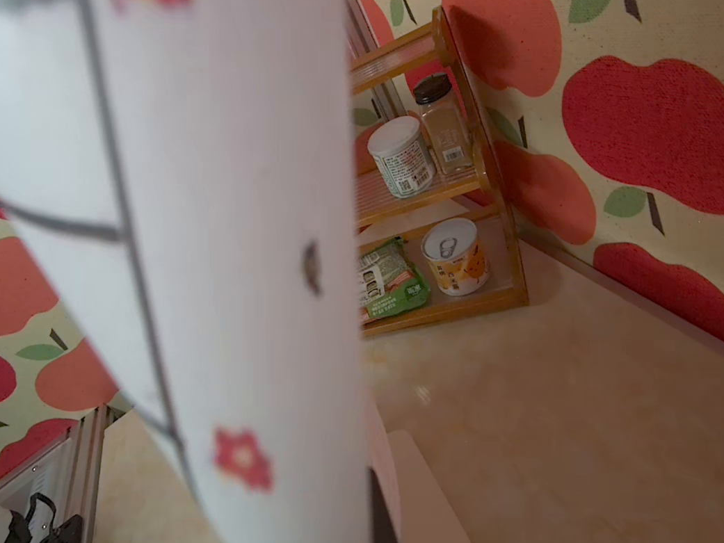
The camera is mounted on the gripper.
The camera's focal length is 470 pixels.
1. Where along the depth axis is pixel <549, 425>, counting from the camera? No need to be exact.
approximately 48 cm
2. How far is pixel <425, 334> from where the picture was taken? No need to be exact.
approximately 63 cm
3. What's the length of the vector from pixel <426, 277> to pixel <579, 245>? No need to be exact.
approximately 20 cm
